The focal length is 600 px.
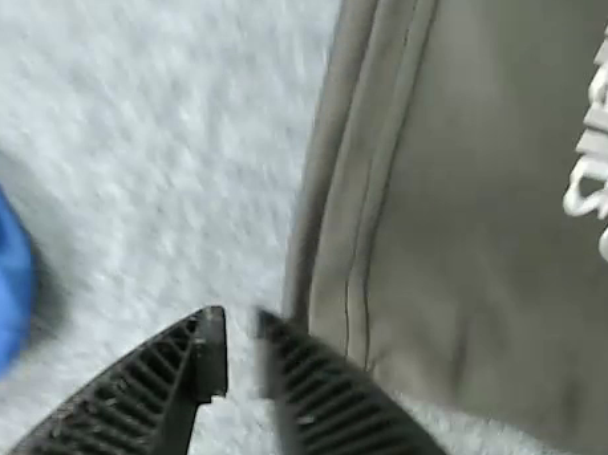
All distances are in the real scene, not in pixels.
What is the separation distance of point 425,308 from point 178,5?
12.3 cm

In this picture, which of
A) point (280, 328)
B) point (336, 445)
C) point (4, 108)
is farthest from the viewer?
point (4, 108)

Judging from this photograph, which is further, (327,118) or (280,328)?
(327,118)

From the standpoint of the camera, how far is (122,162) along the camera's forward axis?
0.610 ft

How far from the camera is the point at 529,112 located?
0.19m

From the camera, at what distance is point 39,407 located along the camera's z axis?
0.20m

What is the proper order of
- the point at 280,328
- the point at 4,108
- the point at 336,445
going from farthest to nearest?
the point at 4,108, the point at 280,328, the point at 336,445

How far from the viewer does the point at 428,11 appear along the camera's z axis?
18.7 centimetres

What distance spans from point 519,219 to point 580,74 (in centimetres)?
4.7

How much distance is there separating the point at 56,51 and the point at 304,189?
8.8cm

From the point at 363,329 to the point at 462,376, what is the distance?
37mm

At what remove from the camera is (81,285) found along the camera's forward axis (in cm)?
19.2

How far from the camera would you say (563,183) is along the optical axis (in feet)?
0.65

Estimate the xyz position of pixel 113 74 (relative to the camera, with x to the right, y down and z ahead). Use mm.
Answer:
(-58, -47, 181)

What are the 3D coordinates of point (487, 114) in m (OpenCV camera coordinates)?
(0.057, -0.035, 0.194)

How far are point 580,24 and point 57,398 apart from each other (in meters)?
0.20

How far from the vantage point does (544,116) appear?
0.20 m

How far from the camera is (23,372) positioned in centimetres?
19.5

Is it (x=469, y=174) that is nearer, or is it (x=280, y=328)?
(x=280, y=328)

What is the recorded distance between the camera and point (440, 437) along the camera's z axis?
0.683ft

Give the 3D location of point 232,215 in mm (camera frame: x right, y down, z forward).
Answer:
(-23, -4, 191)

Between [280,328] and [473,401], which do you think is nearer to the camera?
[280,328]
